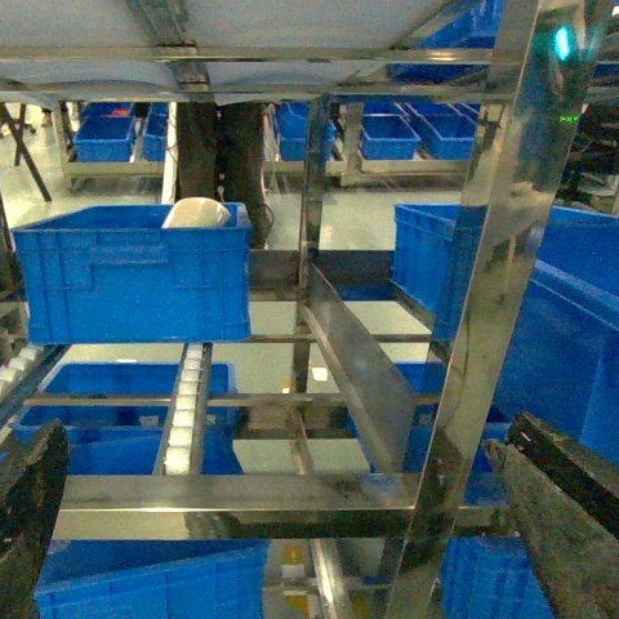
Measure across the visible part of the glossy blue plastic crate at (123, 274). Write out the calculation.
Physical size ≈ 30.0 cm
Endpoints: (24, 276), (248, 272)
Size in pixels = √((248 − 24)² + (276 − 272)²) = 224 px
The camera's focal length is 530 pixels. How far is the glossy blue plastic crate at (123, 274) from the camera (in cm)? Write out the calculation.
Distance from the camera = focal length × physical size ÷ size in pixels = 530 × 30.0 ÷ 224 = 71.0 cm
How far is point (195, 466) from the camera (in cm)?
49.1
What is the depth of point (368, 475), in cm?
45.4
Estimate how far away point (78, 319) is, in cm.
72.3
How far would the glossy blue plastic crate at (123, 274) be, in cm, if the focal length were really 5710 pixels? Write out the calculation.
Distance from the camera = focal length × physical size ÷ size in pixels = 5710 × 30.0 ÷ 224 = 764.7 cm
